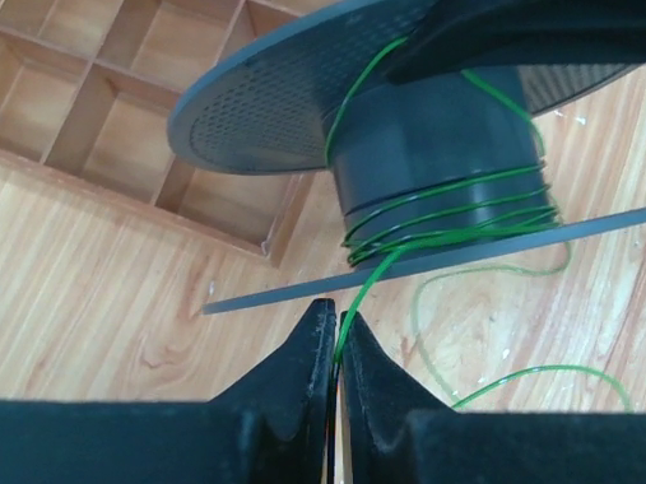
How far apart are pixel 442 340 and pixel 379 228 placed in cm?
22.7

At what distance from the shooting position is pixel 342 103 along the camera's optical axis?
0.190m

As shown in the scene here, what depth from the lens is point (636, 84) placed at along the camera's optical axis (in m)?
0.422

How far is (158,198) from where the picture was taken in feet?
1.229

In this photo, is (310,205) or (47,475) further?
(310,205)

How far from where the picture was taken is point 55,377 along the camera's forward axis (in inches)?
15.85

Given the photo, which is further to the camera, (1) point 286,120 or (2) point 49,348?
(2) point 49,348

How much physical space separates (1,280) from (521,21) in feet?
1.365

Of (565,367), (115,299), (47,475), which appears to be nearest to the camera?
(47,475)

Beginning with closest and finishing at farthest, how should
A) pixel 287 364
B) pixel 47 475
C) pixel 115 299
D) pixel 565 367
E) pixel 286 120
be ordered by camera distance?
pixel 47 475
pixel 287 364
pixel 286 120
pixel 565 367
pixel 115 299

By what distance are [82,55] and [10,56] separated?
7.9 centimetres

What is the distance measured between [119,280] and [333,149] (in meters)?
0.265

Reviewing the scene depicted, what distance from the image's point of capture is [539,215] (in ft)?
0.598

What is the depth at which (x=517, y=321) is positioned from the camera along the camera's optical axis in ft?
1.291

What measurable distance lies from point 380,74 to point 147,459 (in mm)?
157

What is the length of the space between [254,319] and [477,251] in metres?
0.263

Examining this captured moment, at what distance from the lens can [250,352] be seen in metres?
0.399

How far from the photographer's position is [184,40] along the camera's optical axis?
445mm

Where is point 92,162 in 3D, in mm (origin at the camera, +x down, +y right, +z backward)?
(-61, -178, -428)

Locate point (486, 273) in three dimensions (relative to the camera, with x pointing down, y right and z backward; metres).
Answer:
(0.023, 0.120, -0.402)

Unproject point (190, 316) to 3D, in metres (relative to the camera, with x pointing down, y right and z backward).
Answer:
(0.055, -0.097, -0.406)

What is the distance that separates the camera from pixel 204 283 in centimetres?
41.0
